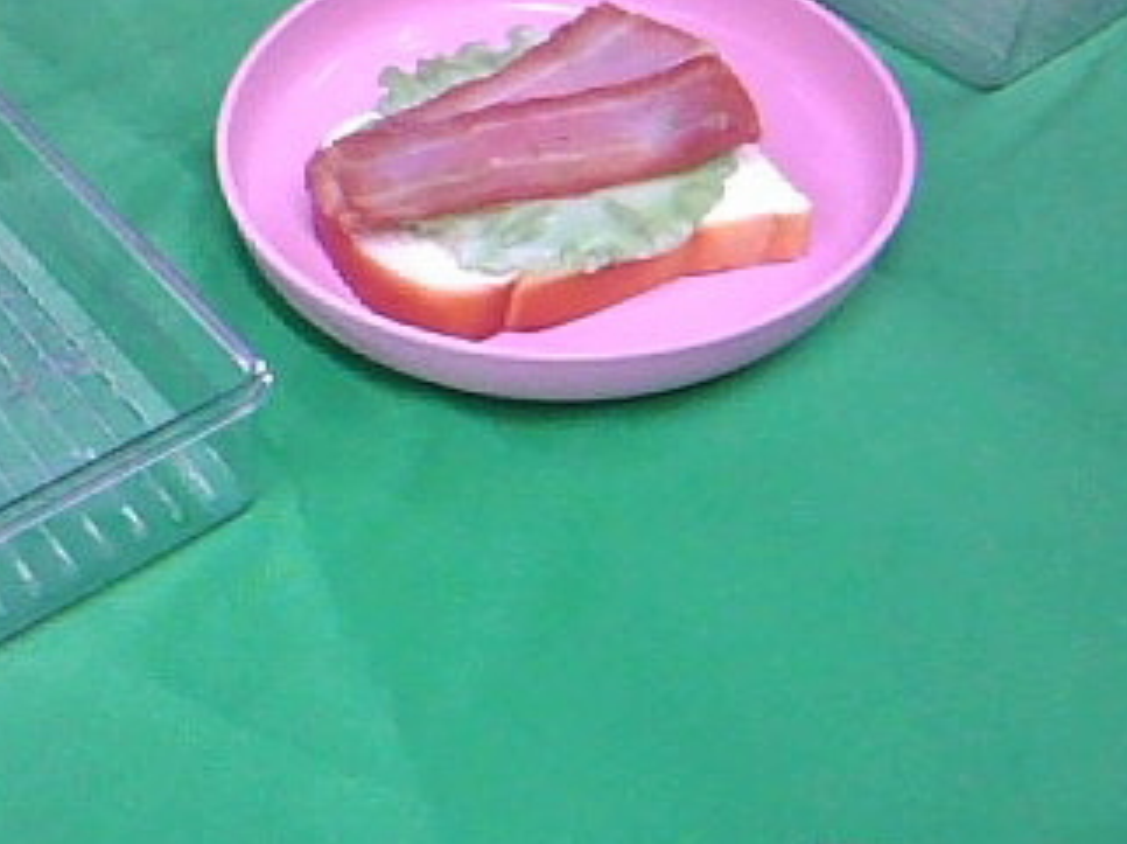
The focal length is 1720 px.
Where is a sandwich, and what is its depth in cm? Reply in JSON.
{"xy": [526, 183], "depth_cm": 51.1}
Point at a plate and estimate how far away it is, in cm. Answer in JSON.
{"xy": [838, 117], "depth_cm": 54.6}
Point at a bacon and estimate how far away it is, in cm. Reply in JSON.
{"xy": [400, 169], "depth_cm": 51.6}
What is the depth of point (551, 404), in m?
0.494
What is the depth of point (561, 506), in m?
0.470
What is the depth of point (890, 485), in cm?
47.1
